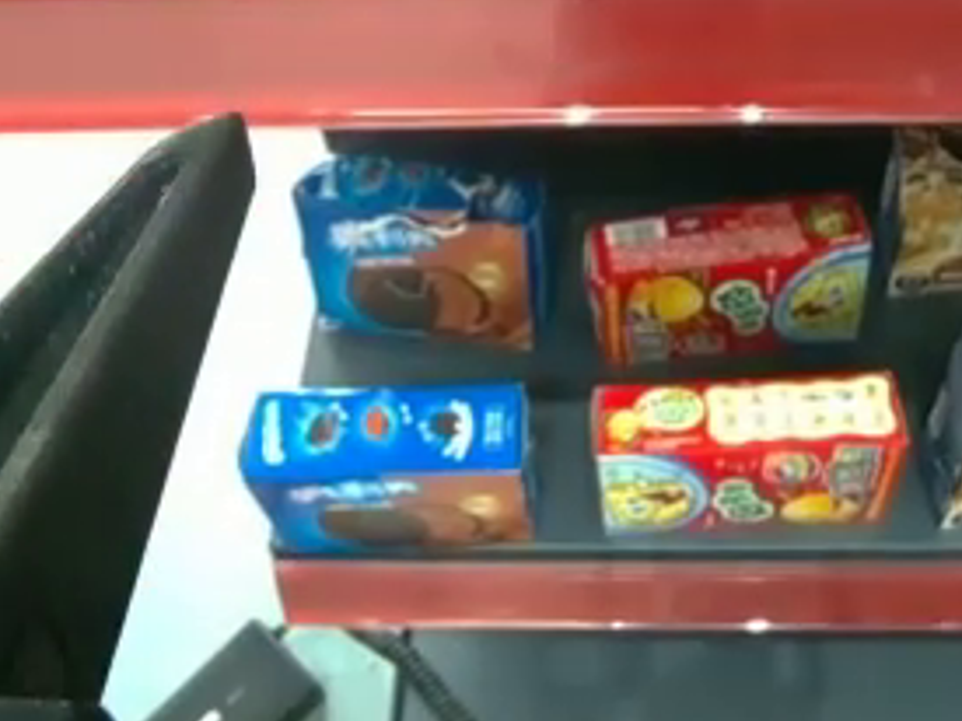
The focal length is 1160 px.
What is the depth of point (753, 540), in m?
0.591
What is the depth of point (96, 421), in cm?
9.0
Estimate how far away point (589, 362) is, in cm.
64.1
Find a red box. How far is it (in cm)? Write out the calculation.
Position in the image: (718, 274)
Edge pixels: (590, 291), (869, 265)
Apparent span = √((869 − 590)² + (291 − 265)²) = 280 px
Actual span ≈ 14.6 cm
Depth = focal length × actual span ÷ apparent span = 1160 × 14.6 ÷ 280 = 60.5 cm
